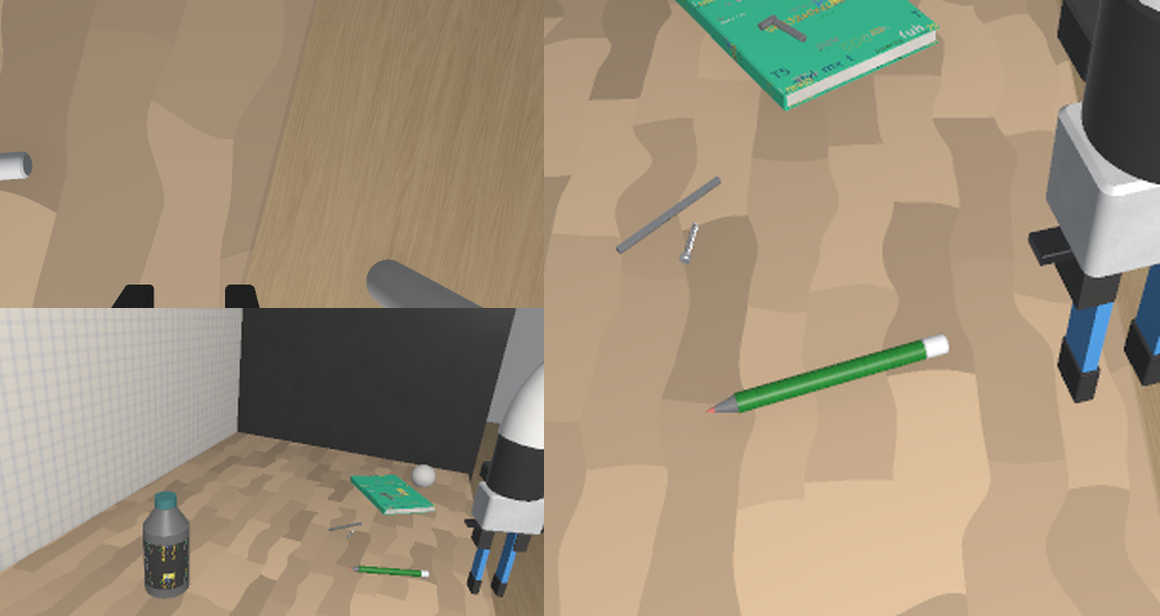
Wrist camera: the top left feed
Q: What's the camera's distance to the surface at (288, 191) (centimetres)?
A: 86.4 cm
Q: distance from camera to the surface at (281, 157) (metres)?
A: 0.863 m
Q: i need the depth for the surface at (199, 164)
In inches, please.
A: 6.8 in
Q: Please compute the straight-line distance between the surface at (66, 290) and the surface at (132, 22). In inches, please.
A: 4.5 in
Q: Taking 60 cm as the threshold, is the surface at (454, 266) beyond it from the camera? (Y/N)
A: Y
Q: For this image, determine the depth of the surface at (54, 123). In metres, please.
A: 0.163 m
